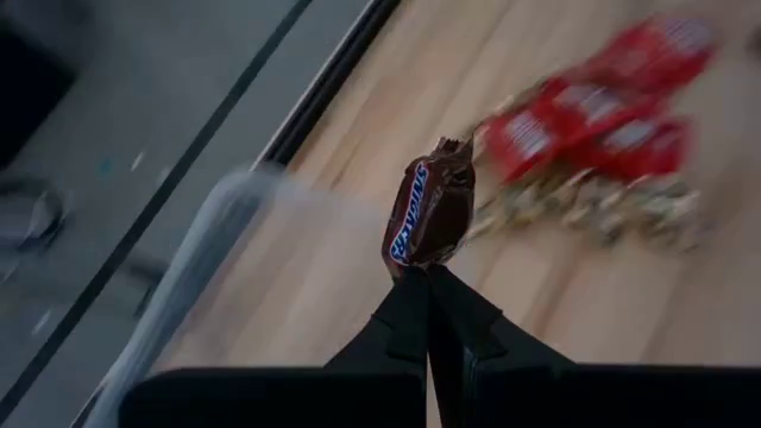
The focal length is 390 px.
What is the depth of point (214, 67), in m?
1.740
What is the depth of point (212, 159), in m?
1.566
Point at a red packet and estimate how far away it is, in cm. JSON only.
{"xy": [654, 58], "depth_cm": 37.4}
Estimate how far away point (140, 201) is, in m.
1.583
